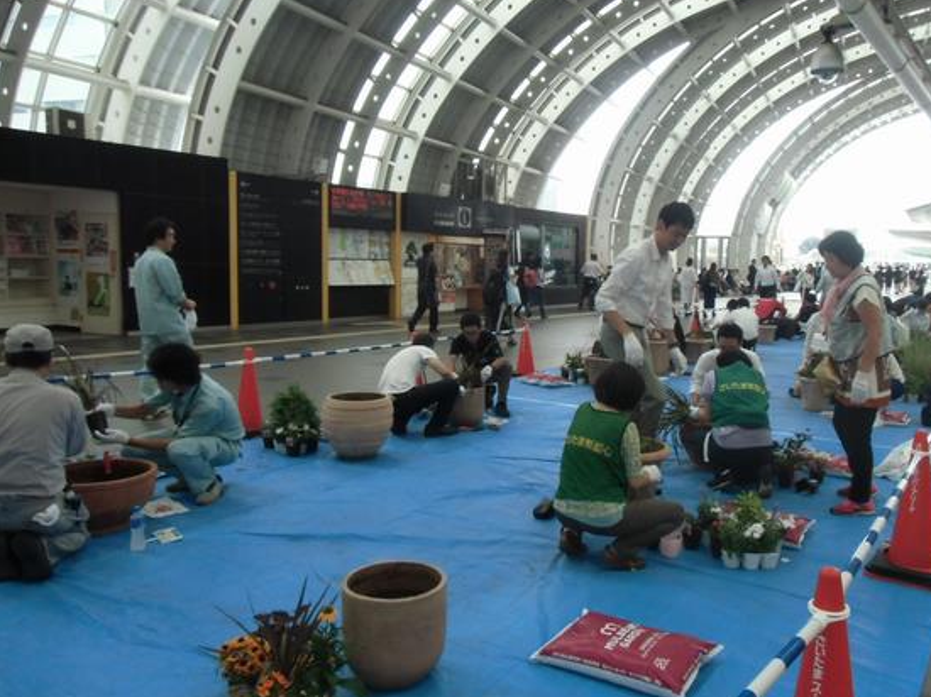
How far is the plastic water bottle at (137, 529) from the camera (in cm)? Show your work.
Edges: (138, 506), (138, 551)
Physical size ≈ 23.8 cm
Size in pixels = 551 - 506 = 45 px
Focal length ≈ 740 px
Distance from the camera = focal length · physical size / size in pixels = 740 · 23.8 / 45 = 391.4 cm
